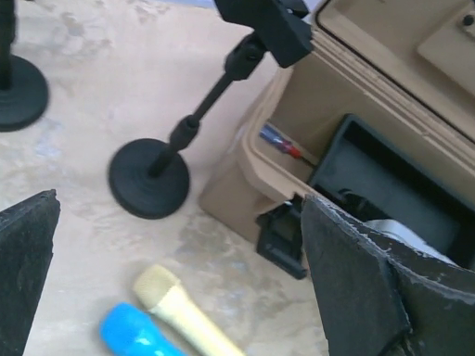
* **remaining stroke from the fingertips to the round-based stand at (150,196):** 0.197 metres
* **the cream microphone forward distance from tips along the tool axis:** 0.075 metres
* **the round-based stand at (150,196) left-right relation to gripper:** left
